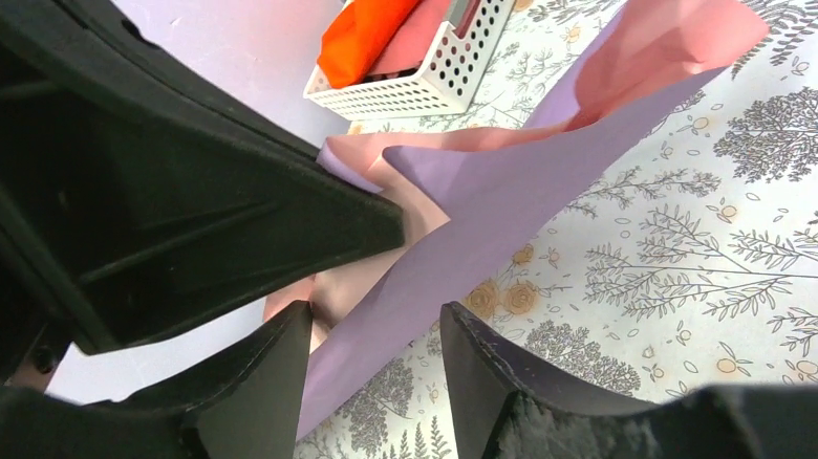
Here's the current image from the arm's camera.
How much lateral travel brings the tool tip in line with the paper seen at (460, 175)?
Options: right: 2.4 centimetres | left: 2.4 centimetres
right: 2.4 centimetres
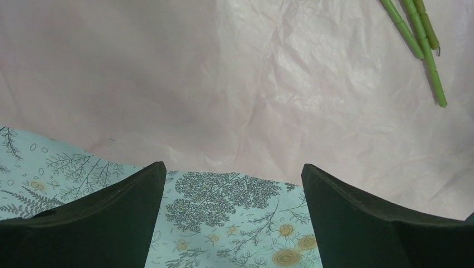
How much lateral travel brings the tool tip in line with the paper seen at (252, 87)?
right: 1.5 centimetres
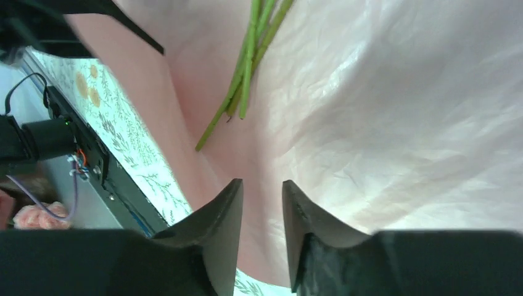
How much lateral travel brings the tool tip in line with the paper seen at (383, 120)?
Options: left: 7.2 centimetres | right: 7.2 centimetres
right: 7.2 centimetres
